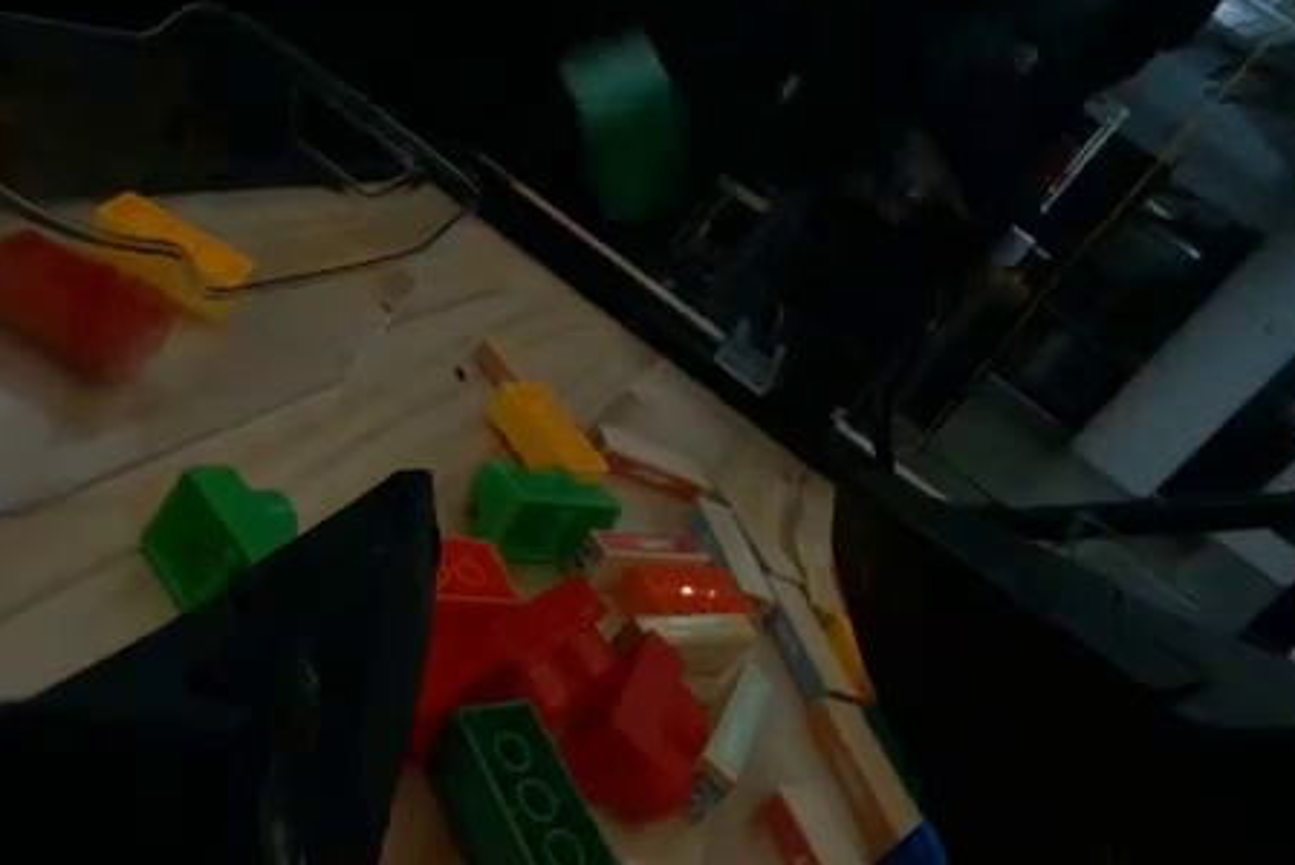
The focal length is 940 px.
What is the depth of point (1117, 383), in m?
4.209
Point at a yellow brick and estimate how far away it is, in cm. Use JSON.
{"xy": [530, 418], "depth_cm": 51.1}
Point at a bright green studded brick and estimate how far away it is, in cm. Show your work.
Position in the image: (541, 507)
Edges: (534, 562), (552, 474)
Span in pixels = sqrt((552 - 534)^2 + (562 - 474)^2) = 90 px
Physical span: about 4.1 cm
Depth = focal length * physical span / span in pixels = 940 * 4.1 / 90 = 42.8 cm
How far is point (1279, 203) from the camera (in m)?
3.882
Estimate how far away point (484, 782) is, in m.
0.274
